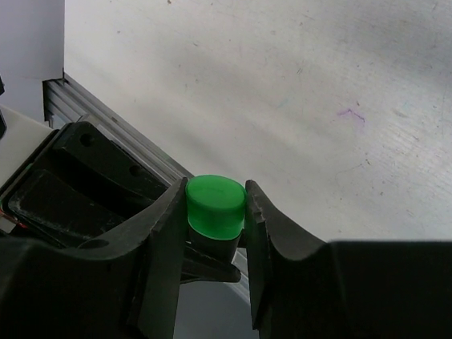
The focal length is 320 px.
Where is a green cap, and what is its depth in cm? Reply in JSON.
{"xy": [216, 198], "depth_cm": 13.1}
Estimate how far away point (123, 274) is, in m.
0.062
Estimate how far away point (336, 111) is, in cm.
30.8
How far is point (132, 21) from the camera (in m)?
0.448
